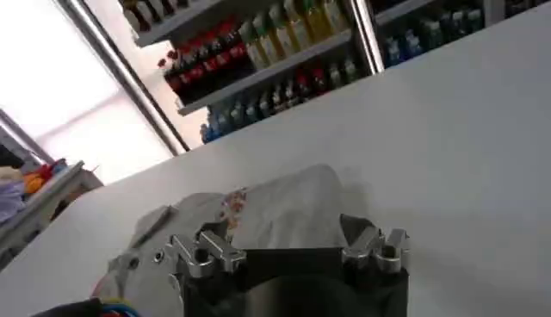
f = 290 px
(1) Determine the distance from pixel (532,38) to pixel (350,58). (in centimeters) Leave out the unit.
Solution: 99.6
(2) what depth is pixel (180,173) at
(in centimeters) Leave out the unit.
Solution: 56.6
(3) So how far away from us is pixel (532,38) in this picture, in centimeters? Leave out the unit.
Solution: 37.2
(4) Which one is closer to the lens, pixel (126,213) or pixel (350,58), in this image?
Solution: pixel (126,213)
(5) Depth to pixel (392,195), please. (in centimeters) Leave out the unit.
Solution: 27.1
